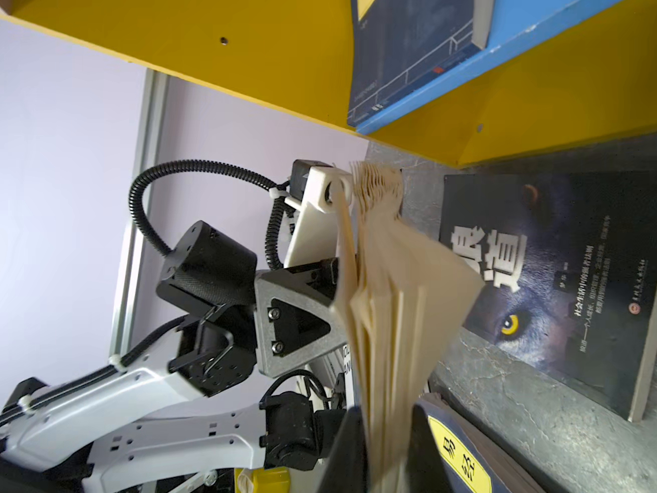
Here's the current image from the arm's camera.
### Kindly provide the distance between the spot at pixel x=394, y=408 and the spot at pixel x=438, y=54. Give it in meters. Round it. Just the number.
0.18

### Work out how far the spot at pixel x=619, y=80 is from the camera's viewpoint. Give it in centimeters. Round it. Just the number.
21

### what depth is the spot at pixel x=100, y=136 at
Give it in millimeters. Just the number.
632

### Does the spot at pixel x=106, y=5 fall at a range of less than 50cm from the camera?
yes

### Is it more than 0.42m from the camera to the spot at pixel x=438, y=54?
no

